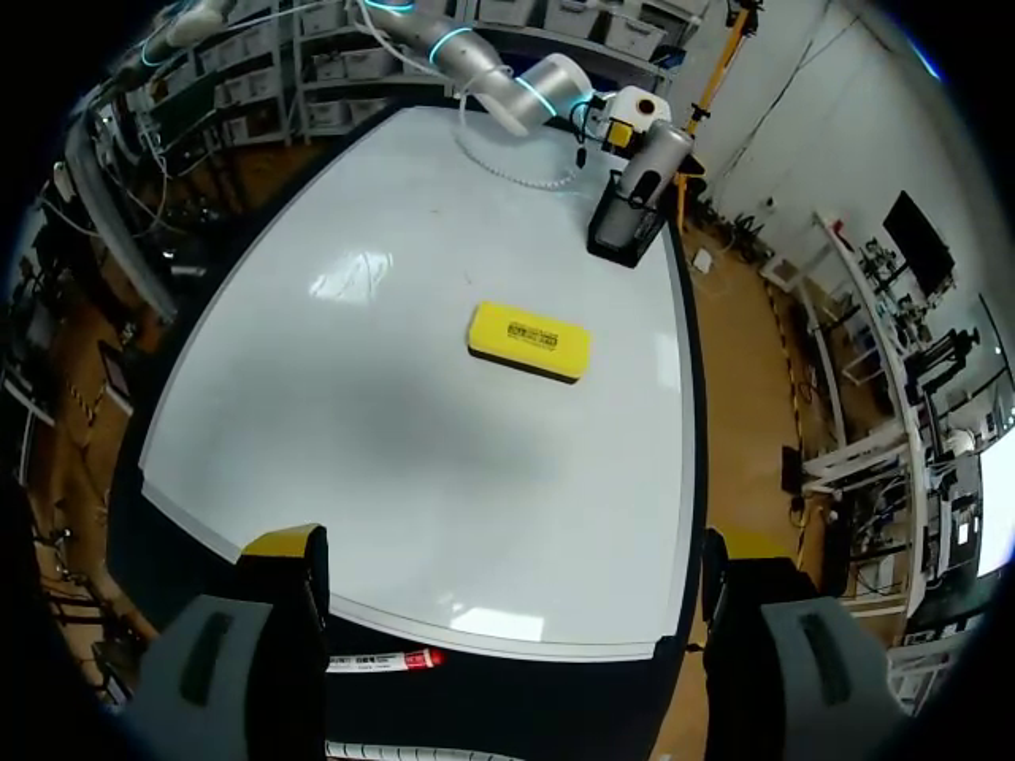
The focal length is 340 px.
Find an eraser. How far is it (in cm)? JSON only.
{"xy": [527, 344], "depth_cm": 29.5}
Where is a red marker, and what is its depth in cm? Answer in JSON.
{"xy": [381, 660], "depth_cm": 18.0}
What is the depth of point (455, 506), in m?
0.250
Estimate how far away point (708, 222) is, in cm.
206.9
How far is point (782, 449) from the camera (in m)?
1.326
